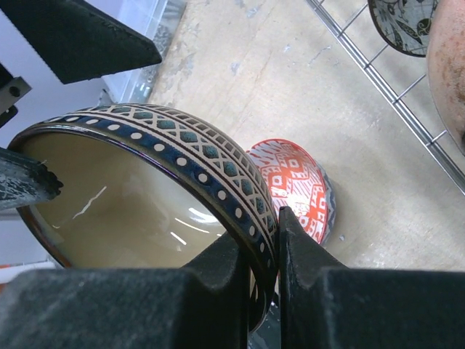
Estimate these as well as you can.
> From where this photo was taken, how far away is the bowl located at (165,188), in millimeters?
164mm
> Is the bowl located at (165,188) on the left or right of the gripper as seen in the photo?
Left
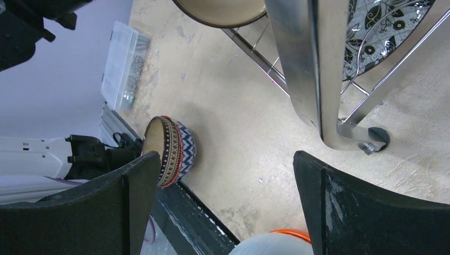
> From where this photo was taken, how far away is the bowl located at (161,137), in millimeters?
348mm
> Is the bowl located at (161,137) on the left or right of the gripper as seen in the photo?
Left
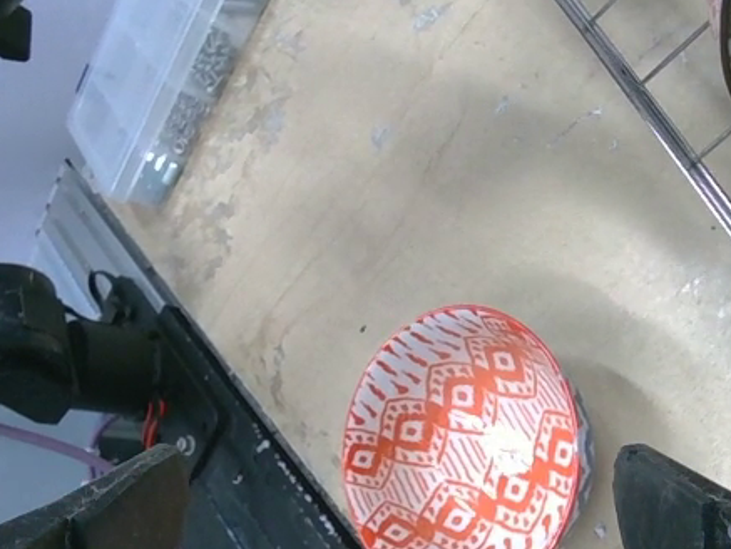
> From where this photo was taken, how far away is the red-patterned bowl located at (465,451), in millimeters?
336mm
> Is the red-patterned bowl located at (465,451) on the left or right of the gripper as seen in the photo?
Right
